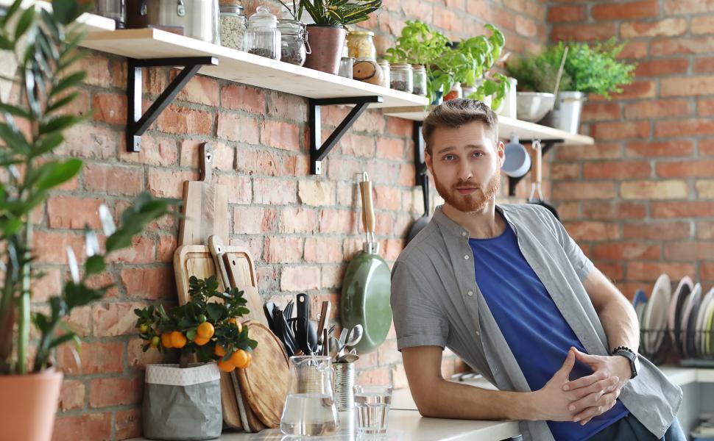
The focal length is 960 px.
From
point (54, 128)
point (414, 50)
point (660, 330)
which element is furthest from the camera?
point (660, 330)

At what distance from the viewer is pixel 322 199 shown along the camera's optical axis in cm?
260

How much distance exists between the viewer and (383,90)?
2.42 m

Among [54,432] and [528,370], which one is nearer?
[54,432]

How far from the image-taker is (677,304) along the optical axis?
3.51 metres

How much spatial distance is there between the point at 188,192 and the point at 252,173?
0.26 meters

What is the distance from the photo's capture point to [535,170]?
358cm

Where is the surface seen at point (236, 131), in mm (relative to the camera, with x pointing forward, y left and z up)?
(2279, 286, 211)

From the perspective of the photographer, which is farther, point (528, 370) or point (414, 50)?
point (414, 50)

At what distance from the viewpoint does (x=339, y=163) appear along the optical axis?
8.79 feet

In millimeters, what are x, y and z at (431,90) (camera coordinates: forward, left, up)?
(2781, -217, 377)

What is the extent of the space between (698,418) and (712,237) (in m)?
0.71

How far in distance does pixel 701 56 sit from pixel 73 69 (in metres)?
2.75

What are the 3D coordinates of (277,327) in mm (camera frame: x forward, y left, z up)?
(2213, 185, -248)

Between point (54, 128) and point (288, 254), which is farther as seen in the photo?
point (288, 254)

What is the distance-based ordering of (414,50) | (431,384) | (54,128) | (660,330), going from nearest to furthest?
(54,128) < (431,384) < (414,50) < (660,330)

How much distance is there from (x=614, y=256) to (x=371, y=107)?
1625mm

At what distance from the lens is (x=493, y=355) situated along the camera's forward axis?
2.28m

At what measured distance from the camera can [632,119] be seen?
12.8 ft

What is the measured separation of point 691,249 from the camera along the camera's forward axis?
3.78m

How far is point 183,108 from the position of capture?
2123 mm

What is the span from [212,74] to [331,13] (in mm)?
349

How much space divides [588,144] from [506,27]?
61 cm
